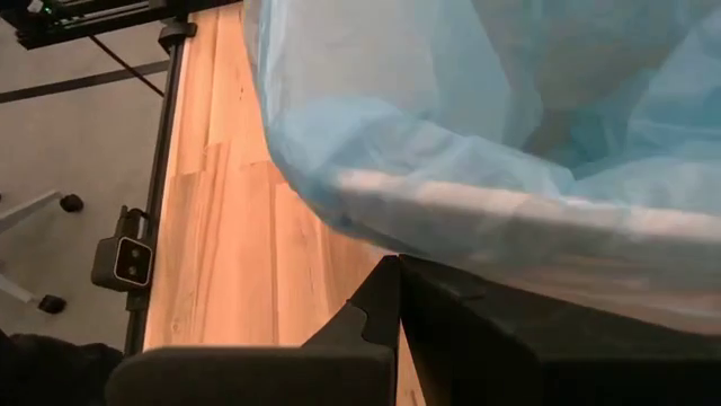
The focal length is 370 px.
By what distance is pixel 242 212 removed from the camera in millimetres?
411

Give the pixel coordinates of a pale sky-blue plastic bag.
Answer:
(484, 135)

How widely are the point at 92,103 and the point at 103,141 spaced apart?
0.257m

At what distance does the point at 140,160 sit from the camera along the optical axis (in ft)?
4.838

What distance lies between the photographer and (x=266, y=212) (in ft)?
1.334

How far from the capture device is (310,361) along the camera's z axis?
36mm

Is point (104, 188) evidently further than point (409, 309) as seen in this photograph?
Yes

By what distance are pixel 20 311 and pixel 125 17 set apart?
4.112 feet

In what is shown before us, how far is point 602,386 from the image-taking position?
34 millimetres

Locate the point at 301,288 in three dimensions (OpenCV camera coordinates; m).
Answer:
(-0.061, 0.082, 0.364)

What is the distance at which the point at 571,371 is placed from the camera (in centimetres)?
3.5

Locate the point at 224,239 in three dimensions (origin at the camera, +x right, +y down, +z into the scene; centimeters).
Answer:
(-15.1, 3.7, 40.0)

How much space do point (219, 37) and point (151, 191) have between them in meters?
0.262

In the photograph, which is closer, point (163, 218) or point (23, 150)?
point (163, 218)

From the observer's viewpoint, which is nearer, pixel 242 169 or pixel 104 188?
pixel 242 169

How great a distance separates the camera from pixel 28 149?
5.224ft

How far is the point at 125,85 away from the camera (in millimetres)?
1672

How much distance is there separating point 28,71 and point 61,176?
77.5cm
